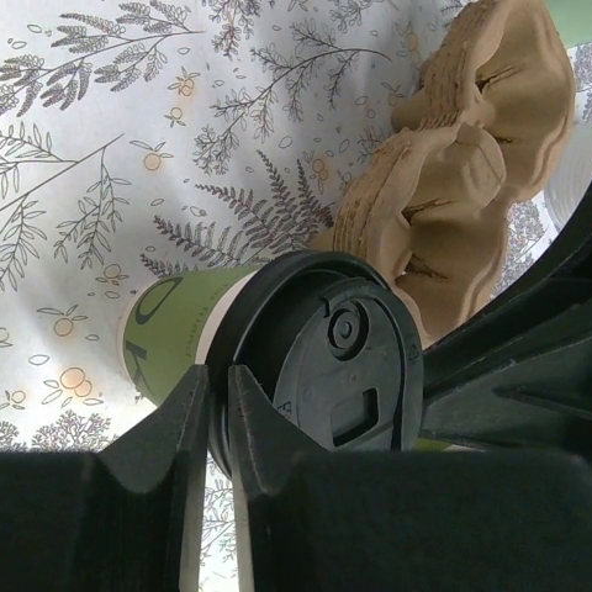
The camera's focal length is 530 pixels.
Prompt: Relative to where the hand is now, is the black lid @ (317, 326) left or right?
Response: For the black lid @ (317, 326), it's right.

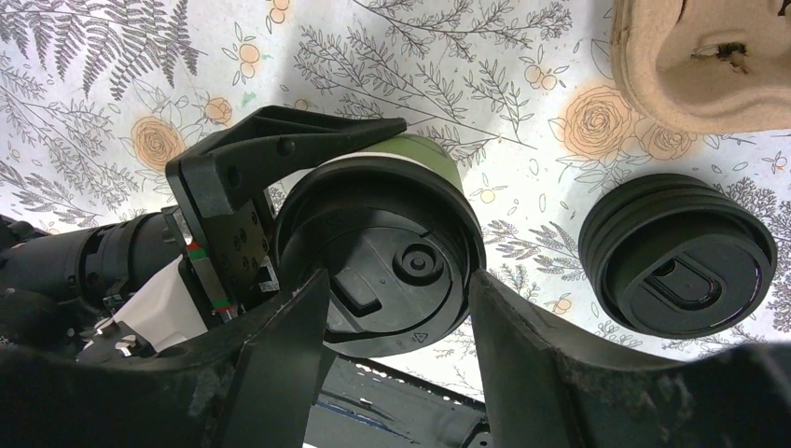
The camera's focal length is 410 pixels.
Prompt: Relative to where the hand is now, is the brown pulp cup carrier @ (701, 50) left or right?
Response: For the brown pulp cup carrier @ (701, 50), it's right.

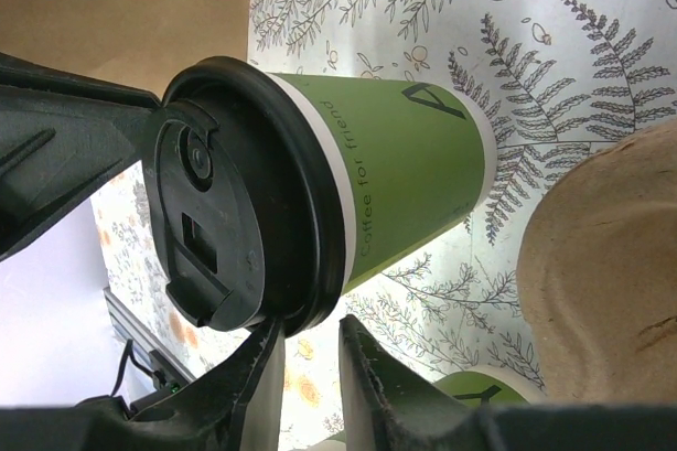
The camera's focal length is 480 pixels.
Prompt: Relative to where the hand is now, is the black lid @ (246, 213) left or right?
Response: For the black lid @ (246, 213), it's left.

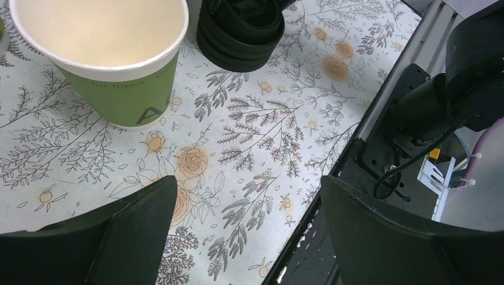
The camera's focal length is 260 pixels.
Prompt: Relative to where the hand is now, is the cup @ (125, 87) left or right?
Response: For the cup @ (125, 87), it's left.

